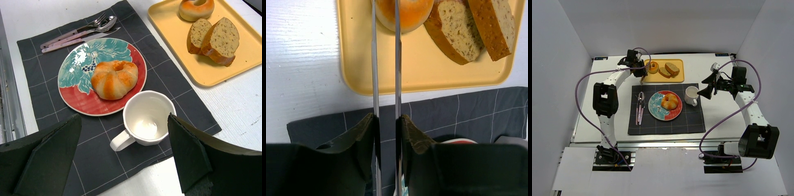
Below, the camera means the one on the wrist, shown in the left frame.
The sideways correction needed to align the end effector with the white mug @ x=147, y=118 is 39 millimetres to the right.
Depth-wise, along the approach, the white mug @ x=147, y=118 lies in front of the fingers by 94 millimetres.
